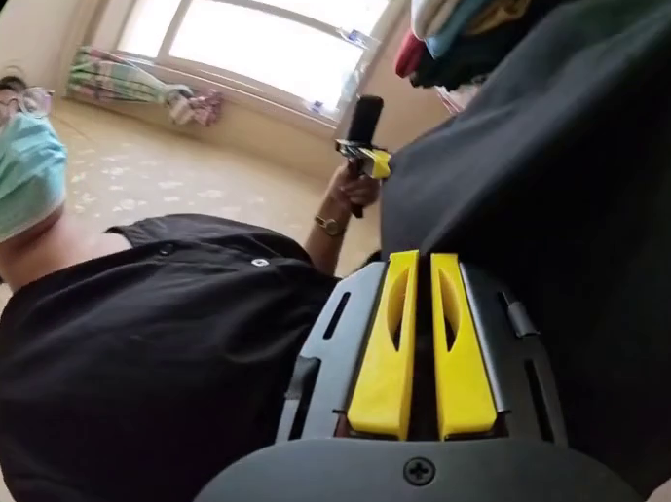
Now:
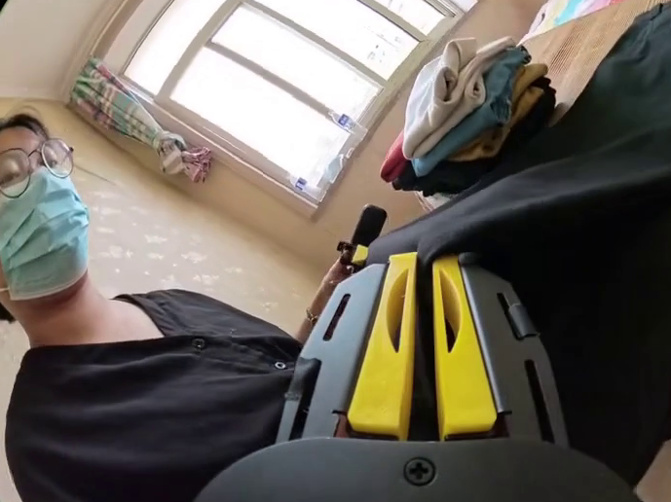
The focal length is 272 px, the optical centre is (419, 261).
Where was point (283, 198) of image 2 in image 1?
[301, 124]
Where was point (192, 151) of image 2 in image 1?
[199, 96]
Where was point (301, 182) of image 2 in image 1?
[317, 105]
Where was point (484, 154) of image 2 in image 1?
[508, 16]
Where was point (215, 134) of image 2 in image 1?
[221, 77]
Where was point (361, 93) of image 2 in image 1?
[371, 7]
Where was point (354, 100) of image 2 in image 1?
[364, 15]
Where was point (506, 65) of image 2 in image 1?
out of view
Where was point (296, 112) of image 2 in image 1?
[303, 37]
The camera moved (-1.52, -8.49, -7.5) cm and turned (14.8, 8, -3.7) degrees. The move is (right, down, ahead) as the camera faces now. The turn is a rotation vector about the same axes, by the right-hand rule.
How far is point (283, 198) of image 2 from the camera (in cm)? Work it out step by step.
Same point in image 1: (301, 124)
Lens distortion: too large to triangulate
Depth ≈ 141.9 cm
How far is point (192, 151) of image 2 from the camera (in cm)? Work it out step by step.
Same point in image 1: (199, 96)
Lens distortion: too large to triangulate
Depth ≈ 112.2 cm
